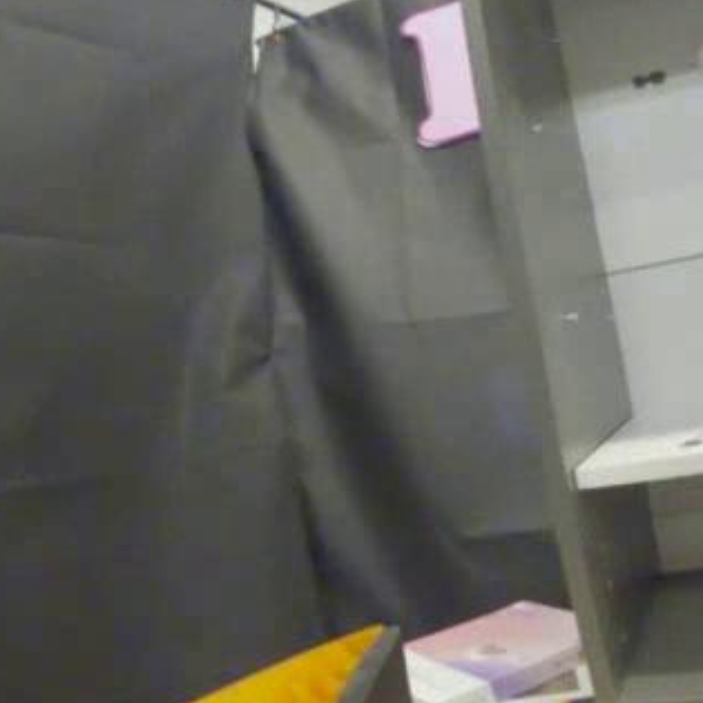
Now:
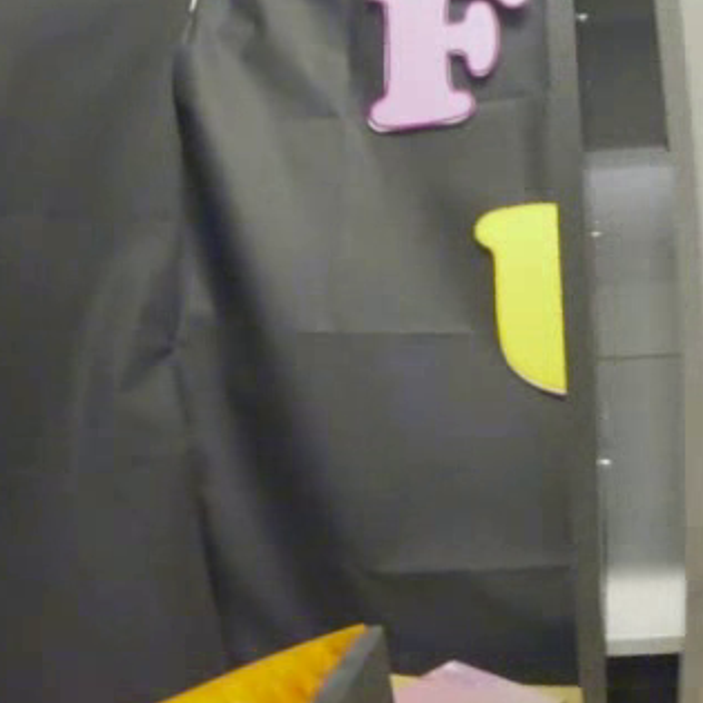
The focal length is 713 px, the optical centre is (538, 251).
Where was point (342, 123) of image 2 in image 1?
[397, 145]
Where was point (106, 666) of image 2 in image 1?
[213, 635]
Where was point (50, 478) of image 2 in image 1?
[159, 470]
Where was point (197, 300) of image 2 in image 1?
[288, 312]
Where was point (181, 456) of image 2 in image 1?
[285, 453]
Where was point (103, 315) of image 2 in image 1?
[204, 329]
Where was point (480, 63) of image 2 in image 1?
hidden
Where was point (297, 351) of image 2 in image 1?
[379, 344]
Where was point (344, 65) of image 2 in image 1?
[392, 97]
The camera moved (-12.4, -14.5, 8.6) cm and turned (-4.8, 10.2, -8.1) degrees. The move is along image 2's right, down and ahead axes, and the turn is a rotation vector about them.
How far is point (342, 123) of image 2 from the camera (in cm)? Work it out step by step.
In image 1: (397, 145)
Lens distortion: too large to triangulate
Depth by eye: about 109.9 cm
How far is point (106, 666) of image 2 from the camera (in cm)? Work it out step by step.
In image 1: (213, 635)
Lens distortion: too large to triangulate
Depth by eye: about 76.4 cm
